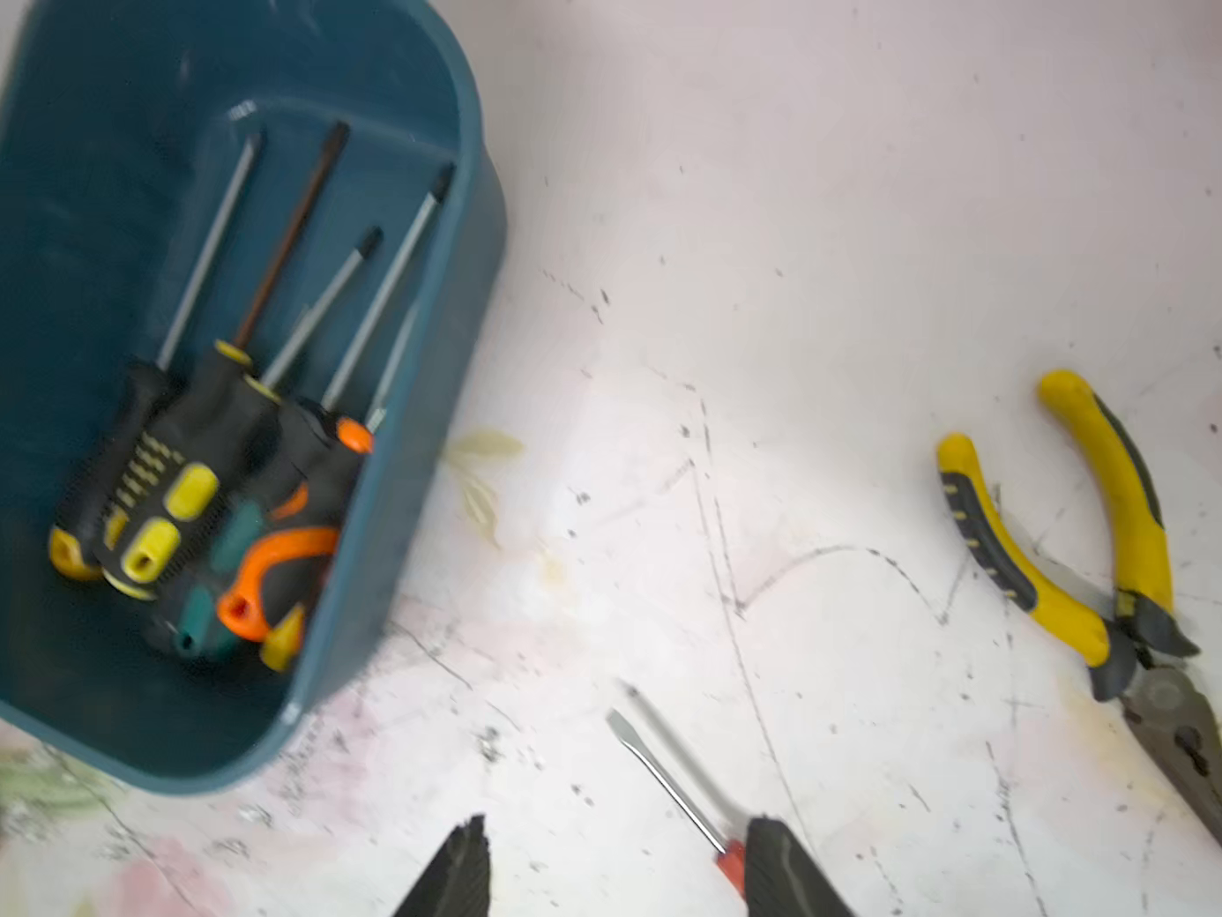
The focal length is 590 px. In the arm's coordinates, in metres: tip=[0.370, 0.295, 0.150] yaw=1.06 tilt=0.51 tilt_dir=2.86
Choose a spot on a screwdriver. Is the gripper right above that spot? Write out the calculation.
Screwdriver: pixel (81, 516)
Where the gripper would land: (657, 673)
Gap right in the image ≈ -0.228 m
Gap up in the image ≈ 0.055 m
Image right, in the arm's axes = (cos(yaw), sin(yaw)) = (cos(1.06), sin(1.06)) = (0.489, 0.872)
Image up, in the arm's axes = (-sin(yaw), cos(yaw)) = (-0.872, 0.489)
Move = gap right * image right + gap up * image up = -0.228 * (0.489, 0.872) + 0.055 * (-0.872, 0.489) = (-0.159, -0.172) m
Target = tip + move = (0.370, 0.295) + (-0.159, -0.172) = (0.211, 0.123) m
Length of the move = sqrt((-0.159)^2 + (-0.172)^2) = 0.234 m
Lined up (within 0.02 m)? 0.234 >= 0.02, so no
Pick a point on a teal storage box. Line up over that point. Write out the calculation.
Teal storage box: pixel (139, 93)
Where the gripper would land: (657, 673)
Gap right in the image ≈ -0.191 m
Gap up in the image ≈ 0.200 m
Image right, in the arm's axes = (cos(yaw), sin(yaw)) = (cos(1.06), sin(1.06)) = (0.489, 0.872)
Image up, in the arm's axes = (-sin(yaw), cos(yaw)) = (-0.872, 0.489)
Move = gap right * image right + gap up * image up = -0.191 * (0.489, 0.872) + 0.200 * (-0.872, 0.489) = (-0.268, -0.069) m
Target = tip + move = (0.370, 0.295) + (-0.268, -0.069) = (0.102, 0.226) m
Length of the move = sqrt((-0.268)^2 + (-0.069)^2) = 0.277 m
Lined up already (within 0.02 m)? 0.277 >= 0.02, so no
